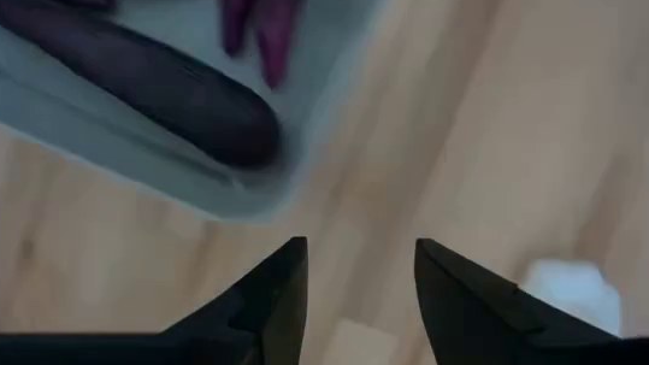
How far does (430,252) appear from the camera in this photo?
95mm

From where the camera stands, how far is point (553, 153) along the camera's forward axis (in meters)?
0.24

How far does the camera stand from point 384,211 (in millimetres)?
238

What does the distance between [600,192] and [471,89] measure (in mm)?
110

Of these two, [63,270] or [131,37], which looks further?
[63,270]

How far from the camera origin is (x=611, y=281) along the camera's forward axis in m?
0.25

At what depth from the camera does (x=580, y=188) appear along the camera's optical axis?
0.25 meters

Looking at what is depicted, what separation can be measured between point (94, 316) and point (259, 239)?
0.11 metres

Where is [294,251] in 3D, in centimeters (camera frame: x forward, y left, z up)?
(9.6, 0.7, -1.7)

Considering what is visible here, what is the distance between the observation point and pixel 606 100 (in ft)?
0.80

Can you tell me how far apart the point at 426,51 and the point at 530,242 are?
138mm

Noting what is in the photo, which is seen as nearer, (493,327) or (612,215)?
(493,327)

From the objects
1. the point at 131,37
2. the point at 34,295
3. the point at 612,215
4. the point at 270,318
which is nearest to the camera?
the point at 270,318

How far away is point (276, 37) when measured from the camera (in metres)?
0.22

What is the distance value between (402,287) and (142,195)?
16.5 cm

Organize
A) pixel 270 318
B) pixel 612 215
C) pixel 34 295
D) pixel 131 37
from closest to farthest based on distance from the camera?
pixel 270 318
pixel 131 37
pixel 34 295
pixel 612 215

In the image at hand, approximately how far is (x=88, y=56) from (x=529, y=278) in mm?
282

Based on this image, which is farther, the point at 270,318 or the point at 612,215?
the point at 612,215

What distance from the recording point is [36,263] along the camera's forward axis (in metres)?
0.22

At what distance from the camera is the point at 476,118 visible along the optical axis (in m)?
0.24

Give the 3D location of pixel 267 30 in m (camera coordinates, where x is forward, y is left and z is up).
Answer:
(0.217, 0.031, 0.083)

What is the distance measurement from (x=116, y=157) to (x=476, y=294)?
8.34 inches

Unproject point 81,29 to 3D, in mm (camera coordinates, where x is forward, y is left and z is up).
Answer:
(189, 117, 73)
